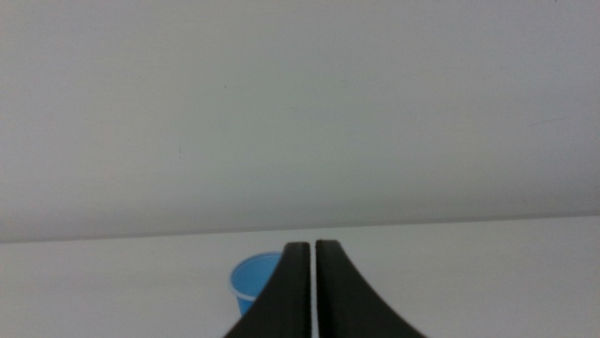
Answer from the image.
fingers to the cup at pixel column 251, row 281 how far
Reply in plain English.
About 29.0 centimetres from the cup at pixel column 251, row 281.
